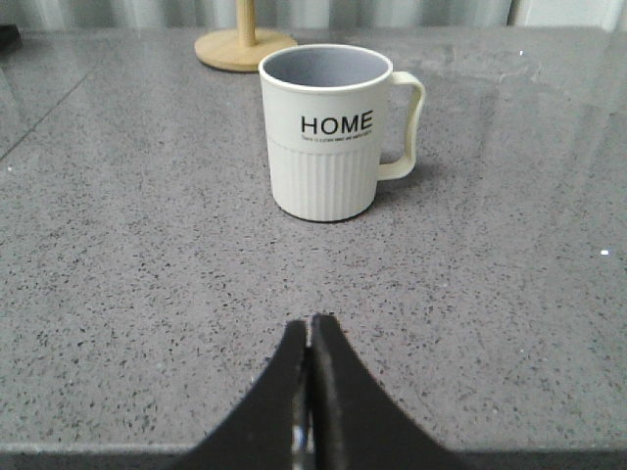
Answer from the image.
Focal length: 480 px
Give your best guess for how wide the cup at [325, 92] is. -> ~10.5 centimetres.
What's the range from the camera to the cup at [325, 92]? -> ~26.7 centimetres.
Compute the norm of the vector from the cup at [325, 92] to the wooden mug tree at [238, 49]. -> ~35.3 centimetres.
